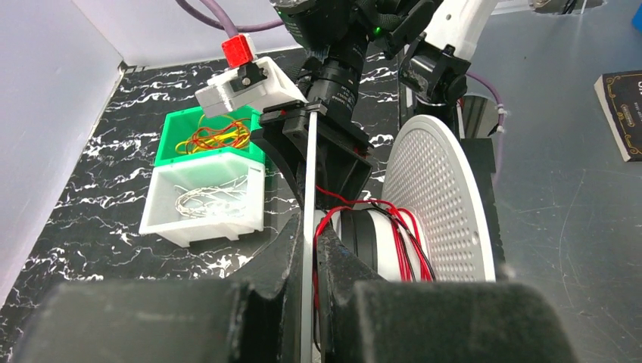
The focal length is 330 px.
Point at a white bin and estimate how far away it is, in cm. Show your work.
Location: (213, 170)
Opposite edges: (144, 208), (263, 191)
Apparent size = √((263 - 144)² + (208 - 191)²) = 120 px
True size ≈ 18.8 cm
Distance = focal length × true size / apparent size = 330 × 18.8 / 120 = 51.7 cm
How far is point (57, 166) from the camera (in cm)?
70.9
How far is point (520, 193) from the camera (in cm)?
46.1
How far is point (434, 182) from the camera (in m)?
0.167
